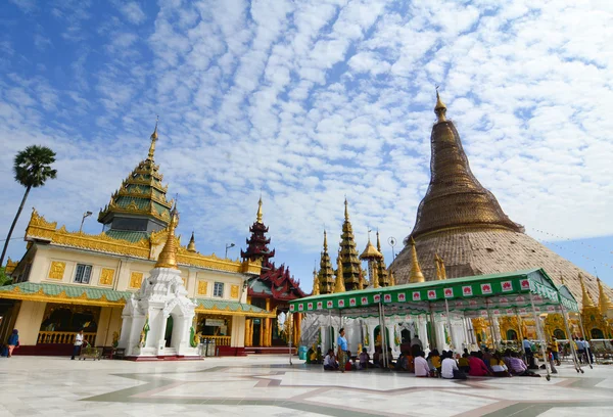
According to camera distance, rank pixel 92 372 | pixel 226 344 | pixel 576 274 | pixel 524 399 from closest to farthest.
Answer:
pixel 524 399
pixel 92 372
pixel 226 344
pixel 576 274

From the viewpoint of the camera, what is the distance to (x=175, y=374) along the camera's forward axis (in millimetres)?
12039

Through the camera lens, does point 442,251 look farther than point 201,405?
Yes

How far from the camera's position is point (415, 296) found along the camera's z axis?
13516 mm

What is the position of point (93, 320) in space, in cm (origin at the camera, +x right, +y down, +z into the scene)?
(-1389, 729, 2317)

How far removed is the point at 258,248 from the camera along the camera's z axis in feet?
151

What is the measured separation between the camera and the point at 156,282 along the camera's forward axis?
21031 millimetres

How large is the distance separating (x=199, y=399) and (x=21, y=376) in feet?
21.6

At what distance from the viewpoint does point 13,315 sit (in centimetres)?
2123

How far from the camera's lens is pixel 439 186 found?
2379 inches

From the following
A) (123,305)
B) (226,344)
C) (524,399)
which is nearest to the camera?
(524,399)

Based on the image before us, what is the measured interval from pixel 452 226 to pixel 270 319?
1395 inches

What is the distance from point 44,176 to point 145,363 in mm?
17054

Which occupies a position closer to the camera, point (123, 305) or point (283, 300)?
point (123, 305)

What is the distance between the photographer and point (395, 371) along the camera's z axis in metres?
13.9

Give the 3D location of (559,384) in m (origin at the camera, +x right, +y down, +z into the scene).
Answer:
(6.77, 4.72, 9.52)

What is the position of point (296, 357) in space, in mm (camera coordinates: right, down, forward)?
(-763, 11690, 27953)

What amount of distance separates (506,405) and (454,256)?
1870 inches

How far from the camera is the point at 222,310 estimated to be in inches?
1037

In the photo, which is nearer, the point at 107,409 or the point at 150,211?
the point at 107,409

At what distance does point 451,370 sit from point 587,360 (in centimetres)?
1049

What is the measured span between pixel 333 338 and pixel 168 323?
1294cm

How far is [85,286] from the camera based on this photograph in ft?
75.1
